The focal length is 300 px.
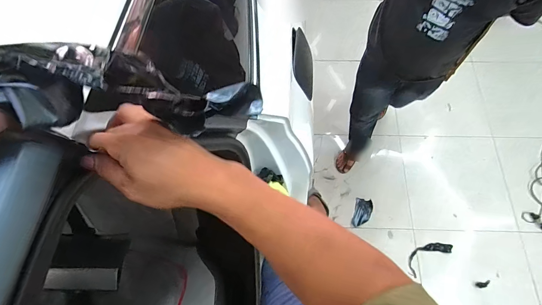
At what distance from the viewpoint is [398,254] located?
1.742m

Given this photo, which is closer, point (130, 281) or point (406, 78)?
point (130, 281)

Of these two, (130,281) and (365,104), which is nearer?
(130,281)

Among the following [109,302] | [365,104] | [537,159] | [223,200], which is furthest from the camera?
[537,159]

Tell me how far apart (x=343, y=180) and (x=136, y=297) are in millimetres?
1335

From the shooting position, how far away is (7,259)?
21.9cm

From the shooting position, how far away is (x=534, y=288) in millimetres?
1621

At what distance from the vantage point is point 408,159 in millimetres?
2259

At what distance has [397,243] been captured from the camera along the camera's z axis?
175.2cm

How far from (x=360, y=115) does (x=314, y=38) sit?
99.4cm

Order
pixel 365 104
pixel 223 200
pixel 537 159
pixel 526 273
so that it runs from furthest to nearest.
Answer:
pixel 537 159 → pixel 526 273 → pixel 365 104 → pixel 223 200

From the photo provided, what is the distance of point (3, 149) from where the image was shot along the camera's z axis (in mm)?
227

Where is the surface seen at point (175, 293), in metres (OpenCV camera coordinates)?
(-0.317, 0.469, 1.014)

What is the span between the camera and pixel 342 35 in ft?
7.224

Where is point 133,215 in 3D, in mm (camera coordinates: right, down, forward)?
(-477, 219, 1060)

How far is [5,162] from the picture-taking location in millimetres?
228

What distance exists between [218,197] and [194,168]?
3.5 cm

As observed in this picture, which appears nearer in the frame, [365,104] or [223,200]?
[223,200]

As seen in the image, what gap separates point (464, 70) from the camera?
6.699 feet

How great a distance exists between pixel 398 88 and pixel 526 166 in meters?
1.407

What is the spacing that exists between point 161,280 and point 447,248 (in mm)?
1564

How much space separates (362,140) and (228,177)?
161.5 cm

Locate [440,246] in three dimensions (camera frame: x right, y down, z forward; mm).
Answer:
(950, 525, 1710)
